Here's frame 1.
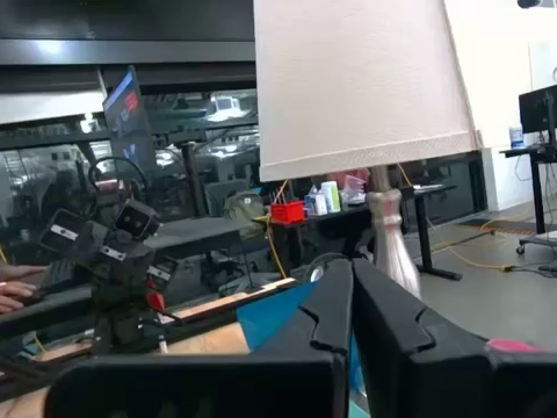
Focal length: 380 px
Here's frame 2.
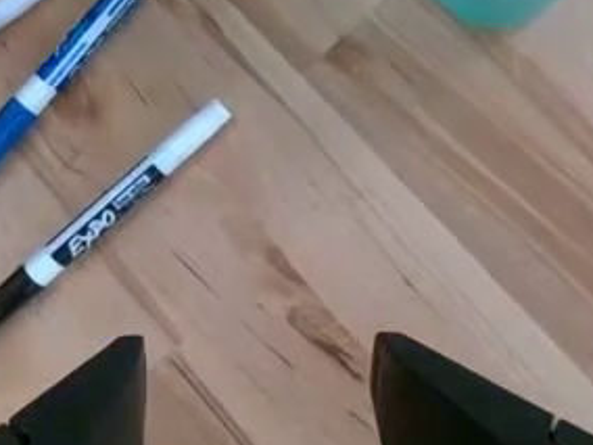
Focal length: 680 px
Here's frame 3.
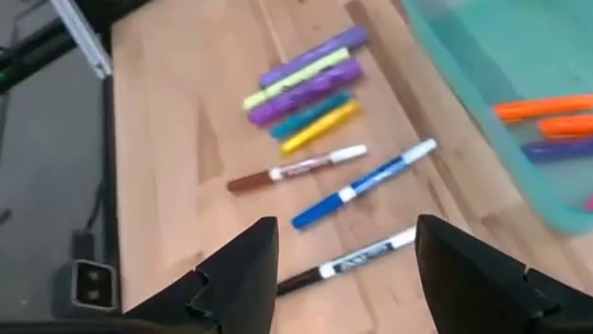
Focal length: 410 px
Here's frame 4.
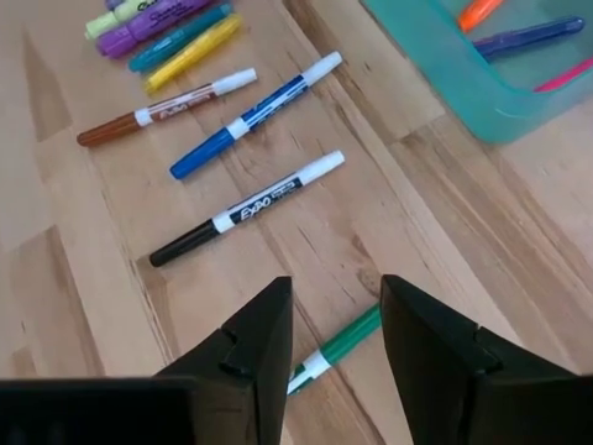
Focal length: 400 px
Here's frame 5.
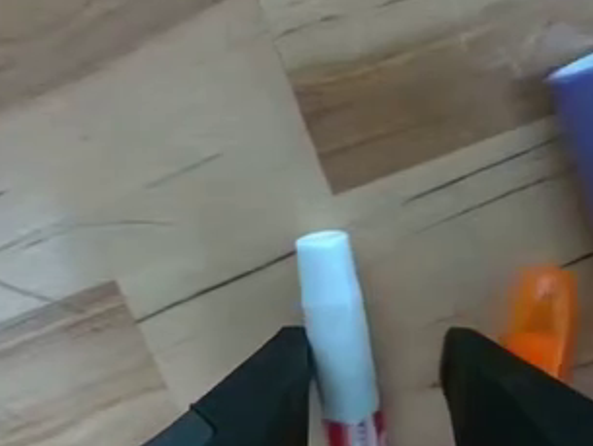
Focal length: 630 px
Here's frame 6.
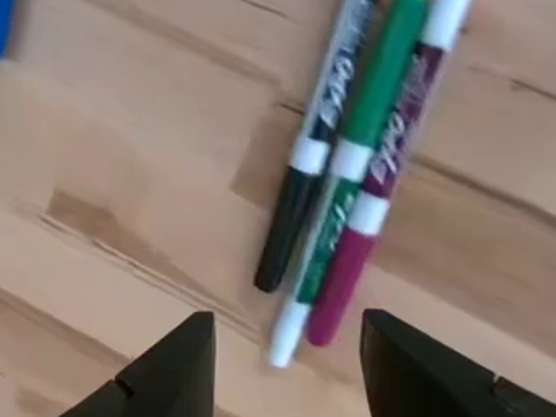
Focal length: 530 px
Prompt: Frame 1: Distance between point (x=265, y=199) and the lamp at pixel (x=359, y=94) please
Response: around 3.19m

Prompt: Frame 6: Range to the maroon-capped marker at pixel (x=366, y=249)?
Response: around 0.18m

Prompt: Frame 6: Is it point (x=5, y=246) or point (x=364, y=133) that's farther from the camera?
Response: point (x=5, y=246)

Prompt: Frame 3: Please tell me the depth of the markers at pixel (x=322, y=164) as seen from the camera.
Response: around 0.37m

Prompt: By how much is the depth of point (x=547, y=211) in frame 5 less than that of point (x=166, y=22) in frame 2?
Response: 0.15m

